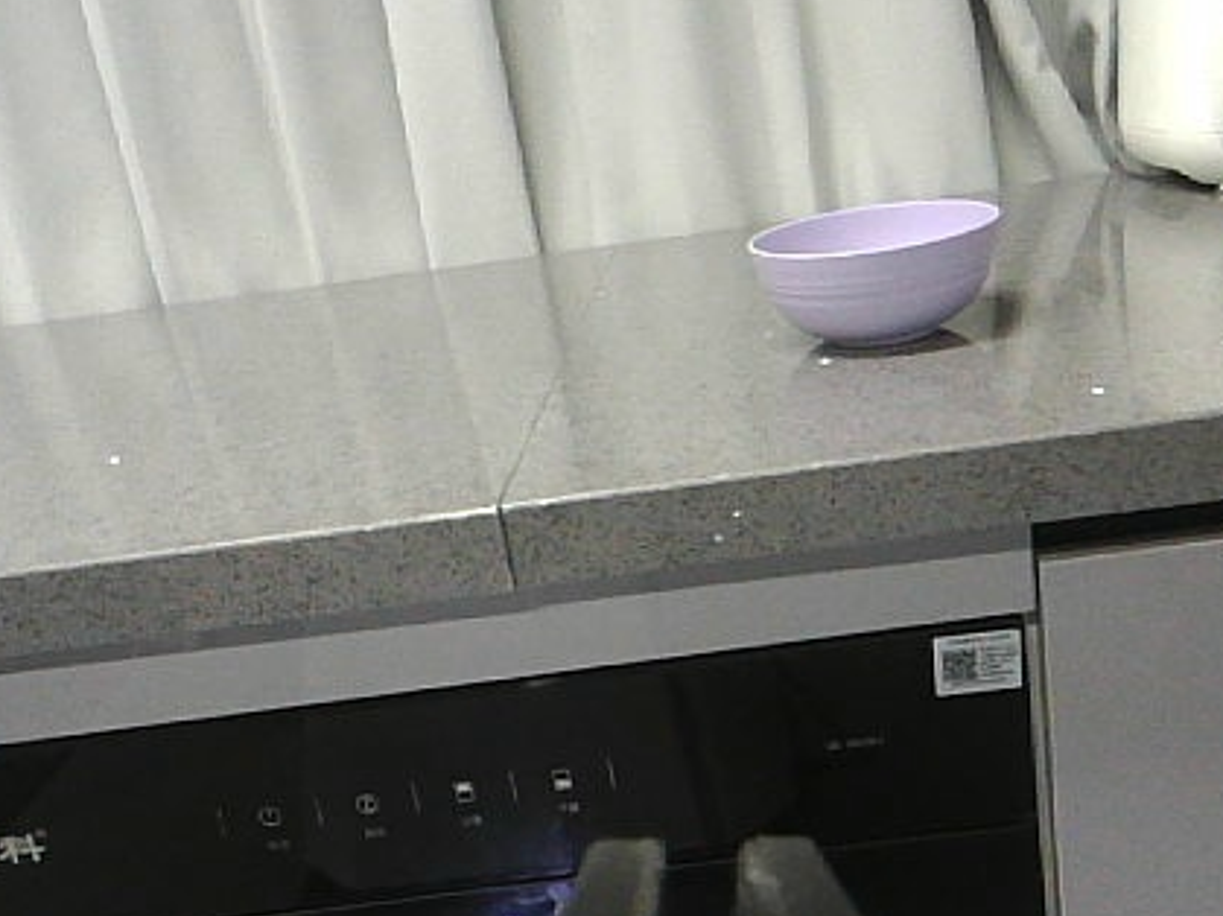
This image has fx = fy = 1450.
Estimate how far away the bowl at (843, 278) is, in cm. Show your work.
Real span ≈ 11.5 cm
Edges: (761, 288), (988, 263)
Span in the image = sqrt((988 - 761)^2 + (288 - 263)^2) = 228 px
Depth = focal length * real span / span in the image = 1450 * 11.5 / 228 = 73.1 cm
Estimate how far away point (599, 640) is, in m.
0.654
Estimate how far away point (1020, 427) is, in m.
0.612
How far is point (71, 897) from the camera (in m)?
0.715
